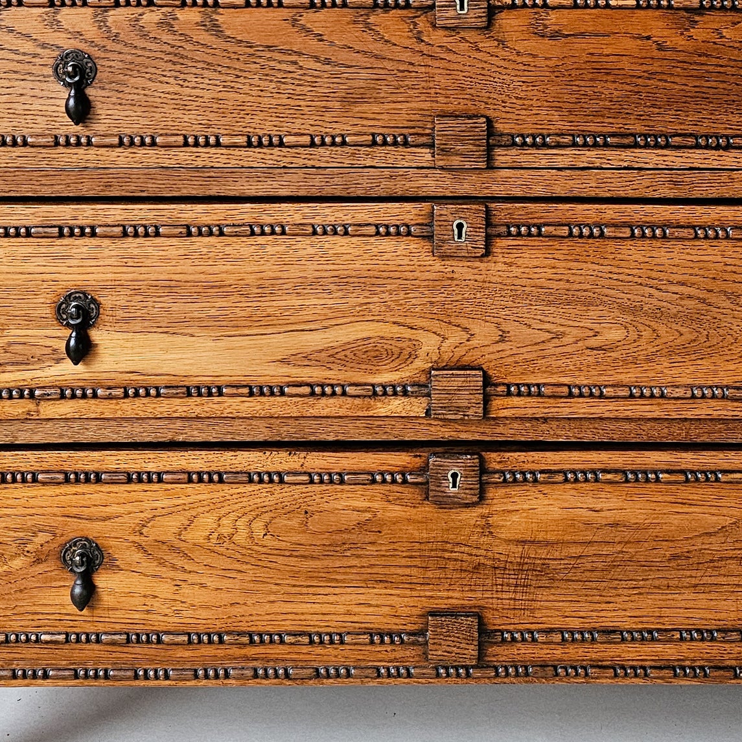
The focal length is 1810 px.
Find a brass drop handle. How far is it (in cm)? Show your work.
Location: (78, 323)
Edge pixels: (76, 364), (78, 291)
Size in pixels = √((78 - 76)² + (364 - 291)²) = 73 px
True size ≈ 6.0 cm
Depth = focal length × true size / size in pixels = 1810 × 6.0 / 73 = 148.8 cm
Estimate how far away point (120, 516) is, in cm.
149.9
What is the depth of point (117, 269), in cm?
148.2
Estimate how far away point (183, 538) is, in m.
1.500
